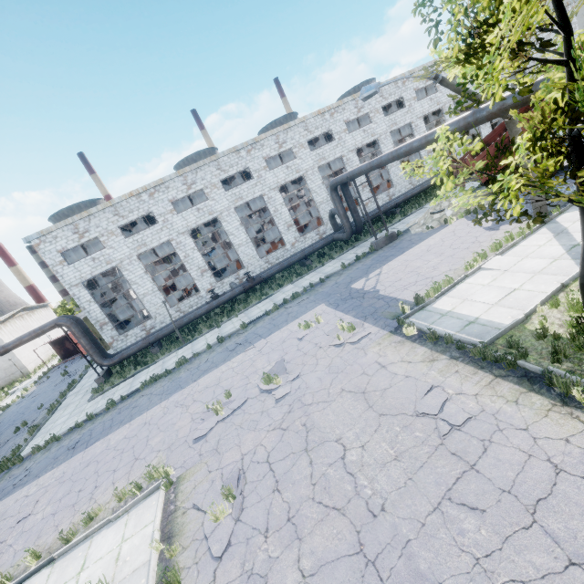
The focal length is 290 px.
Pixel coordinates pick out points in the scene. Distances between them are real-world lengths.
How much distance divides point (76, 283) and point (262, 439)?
2209cm

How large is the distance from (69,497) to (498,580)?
40.6ft

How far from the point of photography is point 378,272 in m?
15.8

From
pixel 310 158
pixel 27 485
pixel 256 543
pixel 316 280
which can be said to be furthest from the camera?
pixel 310 158

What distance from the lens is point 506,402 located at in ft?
19.6

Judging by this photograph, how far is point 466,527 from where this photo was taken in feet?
14.7

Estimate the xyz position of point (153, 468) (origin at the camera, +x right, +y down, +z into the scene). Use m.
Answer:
(-4.09, 5.23, 8.65)

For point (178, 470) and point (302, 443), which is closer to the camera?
point (302, 443)

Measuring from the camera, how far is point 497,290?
946 centimetres

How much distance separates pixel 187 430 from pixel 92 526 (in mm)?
3331

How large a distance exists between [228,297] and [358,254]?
400 inches

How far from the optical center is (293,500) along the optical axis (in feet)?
20.2

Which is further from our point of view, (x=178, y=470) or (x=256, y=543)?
(x=178, y=470)

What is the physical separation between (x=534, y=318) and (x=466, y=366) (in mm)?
2360

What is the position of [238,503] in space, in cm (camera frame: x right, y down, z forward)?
(-122, 483, 668)

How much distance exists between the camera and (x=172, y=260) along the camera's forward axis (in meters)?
42.6

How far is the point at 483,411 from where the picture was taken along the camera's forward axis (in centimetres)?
605

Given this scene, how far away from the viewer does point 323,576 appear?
4754 millimetres

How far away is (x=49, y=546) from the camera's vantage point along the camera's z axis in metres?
8.27

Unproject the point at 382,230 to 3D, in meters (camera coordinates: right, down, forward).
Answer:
(7.32, -4.97, 23.55)

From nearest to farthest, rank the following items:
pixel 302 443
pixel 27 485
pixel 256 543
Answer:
pixel 256 543, pixel 302 443, pixel 27 485

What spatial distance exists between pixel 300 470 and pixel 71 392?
2277cm

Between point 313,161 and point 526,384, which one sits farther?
point 313,161
